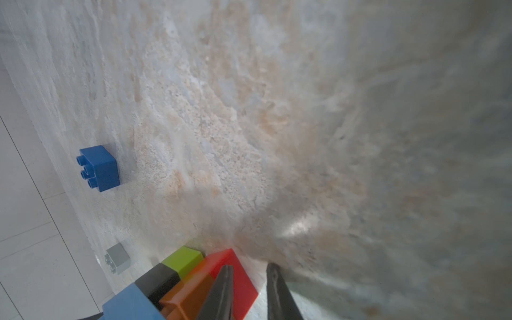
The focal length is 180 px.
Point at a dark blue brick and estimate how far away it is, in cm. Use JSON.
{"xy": [98, 169], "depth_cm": 17.8}
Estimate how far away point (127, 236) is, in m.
0.253
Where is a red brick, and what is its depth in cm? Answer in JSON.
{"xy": [244, 274], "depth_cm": 11.1}
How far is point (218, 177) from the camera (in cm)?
10.0
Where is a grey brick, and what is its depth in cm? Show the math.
Pixel: (117, 258)
Edges: (110, 247), (124, 270)
Apparent size = √((124 - 110)² + (270 - 247)²) = 27 px
Physical size ≈ 4.0 cm
Distance from the camera = focal length · physical size / apparent size = 180 · 4.0 / 27 = 26.7 cm
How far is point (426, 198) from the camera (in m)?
0.050
